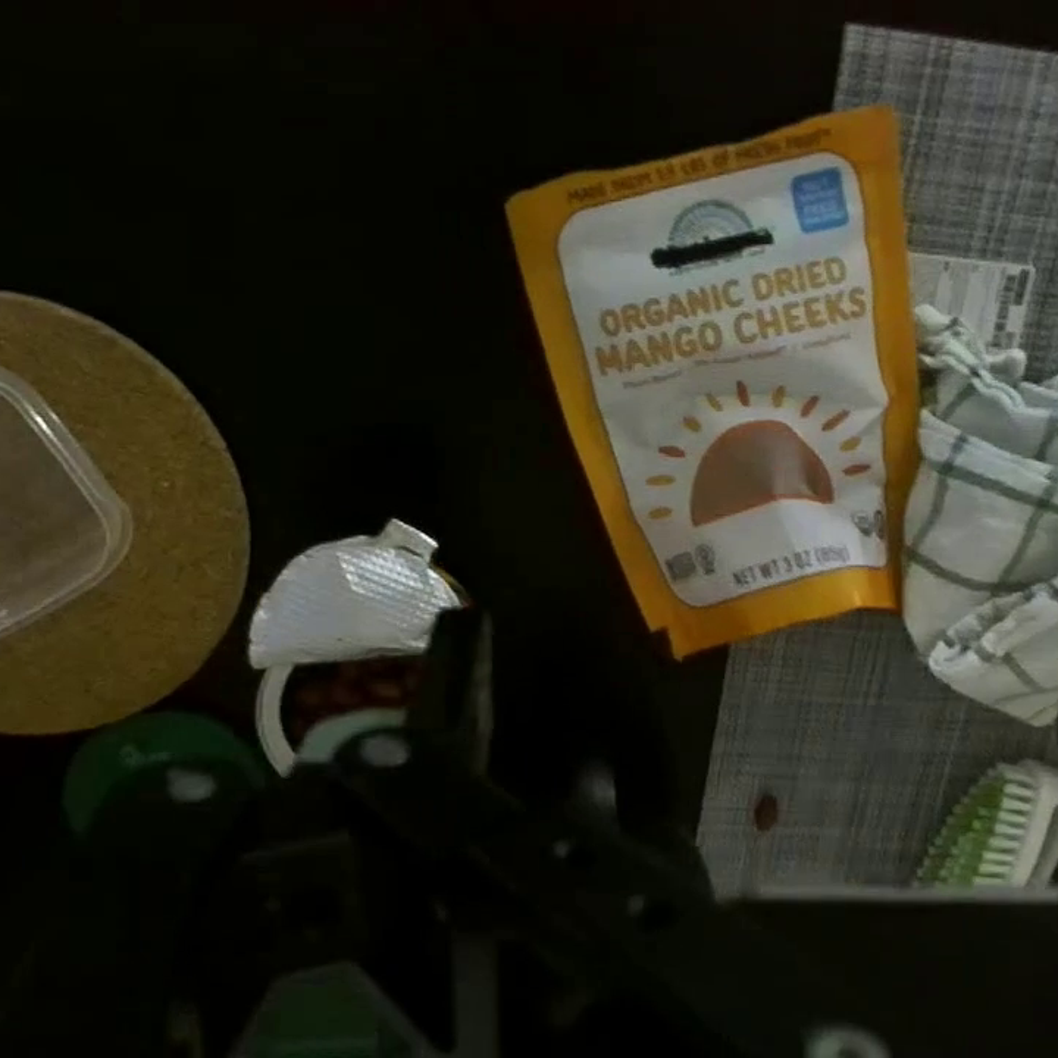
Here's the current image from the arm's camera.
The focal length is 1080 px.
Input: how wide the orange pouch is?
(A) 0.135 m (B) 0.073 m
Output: A
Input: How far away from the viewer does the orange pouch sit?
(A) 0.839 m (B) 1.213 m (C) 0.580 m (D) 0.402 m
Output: D
